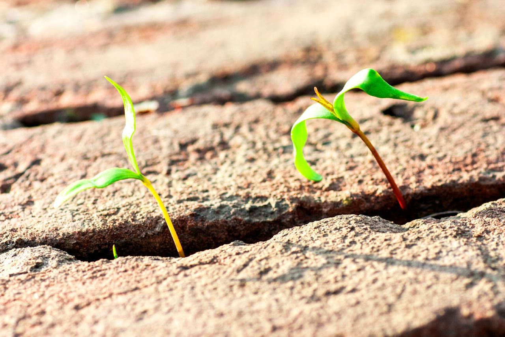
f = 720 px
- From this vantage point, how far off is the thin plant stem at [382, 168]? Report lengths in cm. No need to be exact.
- Along the camera's viewing axis, the thin plant stem at [382, 168] is 23 cm out.
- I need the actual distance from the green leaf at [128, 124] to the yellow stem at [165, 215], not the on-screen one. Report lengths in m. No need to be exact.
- The distance of the green leaf at [128, 124] from the yellow stem at [165, 215] is about 0.03 m.
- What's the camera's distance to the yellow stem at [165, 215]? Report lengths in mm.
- In camera coordinates, the yellow stem at [165, 215] has a depth of 224 mm.
